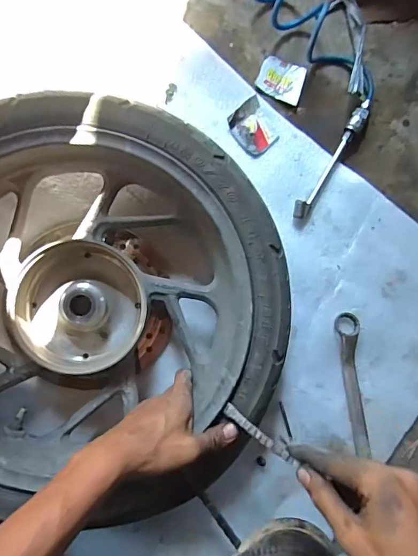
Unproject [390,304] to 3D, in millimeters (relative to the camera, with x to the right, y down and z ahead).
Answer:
(259, 38, 602)

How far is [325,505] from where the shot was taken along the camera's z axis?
34.8 centimetres

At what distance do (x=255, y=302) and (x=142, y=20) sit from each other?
16.97 inches

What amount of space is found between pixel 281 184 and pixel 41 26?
400 mm

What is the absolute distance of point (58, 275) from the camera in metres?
0.528

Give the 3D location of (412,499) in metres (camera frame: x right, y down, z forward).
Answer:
(0.154, 0.168, 0.320)

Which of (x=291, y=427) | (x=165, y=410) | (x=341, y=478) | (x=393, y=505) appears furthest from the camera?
(x=291, y=427)

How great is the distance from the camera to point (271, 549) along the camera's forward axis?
459mm

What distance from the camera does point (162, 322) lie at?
553 mm

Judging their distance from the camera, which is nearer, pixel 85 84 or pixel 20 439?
pixel 20 439

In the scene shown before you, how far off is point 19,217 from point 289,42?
44.6 centimetres

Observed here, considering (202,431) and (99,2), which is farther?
(99,2)

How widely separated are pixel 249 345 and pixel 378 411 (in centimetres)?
25.6

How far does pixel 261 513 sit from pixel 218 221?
0.382 metres

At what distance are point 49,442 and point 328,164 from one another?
19.81 inches

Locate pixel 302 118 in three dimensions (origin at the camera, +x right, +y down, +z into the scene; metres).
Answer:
(0.133, -0.227, 0.602)

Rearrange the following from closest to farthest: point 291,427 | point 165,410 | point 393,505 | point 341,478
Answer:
point 393,505, point 341,478, point 165,410, point 291,427

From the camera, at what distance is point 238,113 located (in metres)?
0.584

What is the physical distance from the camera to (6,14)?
58.6 centimetres

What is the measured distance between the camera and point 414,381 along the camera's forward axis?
603 mm

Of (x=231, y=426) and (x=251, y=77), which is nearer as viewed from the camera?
(x=231, y=426)

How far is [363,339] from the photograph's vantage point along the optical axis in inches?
23.73

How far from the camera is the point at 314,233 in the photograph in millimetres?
594
